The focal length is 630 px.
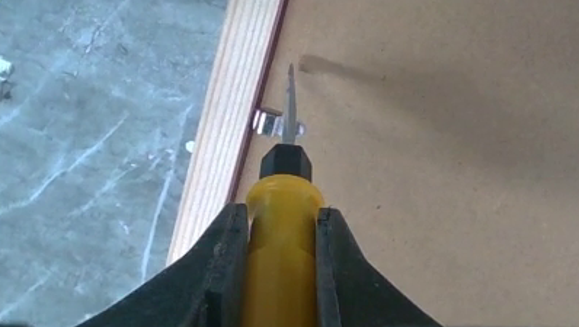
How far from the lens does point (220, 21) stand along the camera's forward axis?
0.215 m

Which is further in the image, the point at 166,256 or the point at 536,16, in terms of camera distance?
the point at 166,256

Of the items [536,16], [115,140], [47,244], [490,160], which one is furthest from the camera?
[47,244]

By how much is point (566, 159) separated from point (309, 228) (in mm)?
122

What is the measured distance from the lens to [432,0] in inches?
7.60

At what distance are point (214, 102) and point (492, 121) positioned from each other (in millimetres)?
91

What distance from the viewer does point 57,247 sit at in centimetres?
26.0

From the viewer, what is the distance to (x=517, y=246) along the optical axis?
8.75 inches

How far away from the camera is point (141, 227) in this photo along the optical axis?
0.825 feet

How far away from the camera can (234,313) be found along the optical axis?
3.33 inches

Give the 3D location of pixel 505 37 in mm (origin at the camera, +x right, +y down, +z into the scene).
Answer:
(68, -40, 194)

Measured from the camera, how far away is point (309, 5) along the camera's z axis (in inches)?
7.85

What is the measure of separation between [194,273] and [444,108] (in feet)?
0.425

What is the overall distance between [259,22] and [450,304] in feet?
0.412

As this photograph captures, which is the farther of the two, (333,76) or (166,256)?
(166,256)

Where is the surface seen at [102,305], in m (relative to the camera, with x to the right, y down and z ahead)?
(-0.078, 0.059, 0.269)

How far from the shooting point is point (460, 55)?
199 millimetres

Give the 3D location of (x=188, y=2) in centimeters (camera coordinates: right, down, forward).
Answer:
(-3.4, -5.5, 21.4)

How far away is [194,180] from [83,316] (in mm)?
97

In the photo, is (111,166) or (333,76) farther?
(111,166)

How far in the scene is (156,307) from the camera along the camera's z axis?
0.086 meters

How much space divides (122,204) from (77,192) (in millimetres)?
18

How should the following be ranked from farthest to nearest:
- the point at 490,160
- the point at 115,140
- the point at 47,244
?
the point at 47,244, the point at 115,140, the point at 490,160
